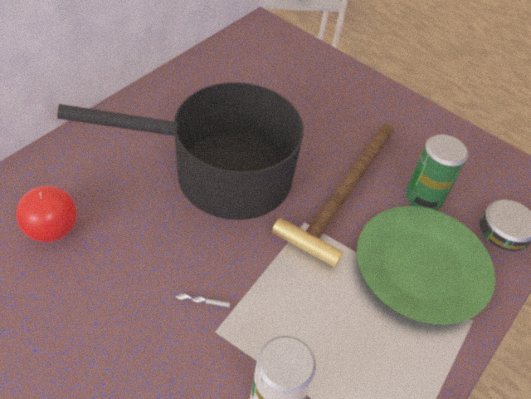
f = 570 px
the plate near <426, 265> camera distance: 0.87 metres
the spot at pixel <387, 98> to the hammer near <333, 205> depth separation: 0.22 metres
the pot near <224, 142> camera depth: 1.00 metres
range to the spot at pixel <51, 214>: 0.79 metres
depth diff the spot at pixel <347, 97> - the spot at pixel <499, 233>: 0.22 metres
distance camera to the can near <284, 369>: 0.62 metres
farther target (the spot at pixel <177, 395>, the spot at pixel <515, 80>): The spot at pixel <515, 80>
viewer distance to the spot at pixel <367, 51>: 2.37 metres
